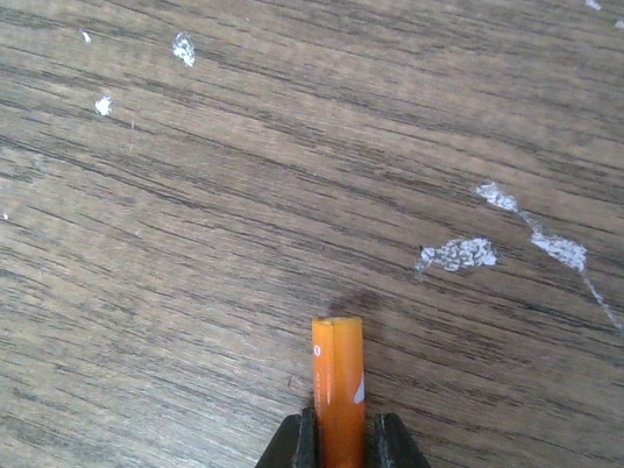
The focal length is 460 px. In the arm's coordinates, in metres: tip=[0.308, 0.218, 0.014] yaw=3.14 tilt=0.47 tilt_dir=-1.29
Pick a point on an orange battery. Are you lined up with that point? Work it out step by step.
Orange battery: pixel (337, 337)
Spot straight below the gripper: (363, 443)
Error right in the image ≈ -0.004 m
Error up in the image ≈ 0.023 m
Image right, in the arm's axes = (cos(yaw), sin(yaw)) = (cos(3.14), sin(3.14)) = (-1.000, 0.002)
Image up, in the arm's axes = (-sin(yaw), cos(yaw)) = (-0.002, -1.000)
Move = error right * image right + error up * image up = -0.004 * (-1.000, 0.002) + 0.023 * (-0.002, -1.000) = (0.004, -0.023) m
Target = tip + move = (0.308, 0.218) + (0.004, -0.023) = (0.312, 0.195) m
Distance to move = sqrt(0.004^2 + (-0.023)^2) = 0.023 m
Lined up (within 0.02 m)? 0.023 >= 0.02, so no
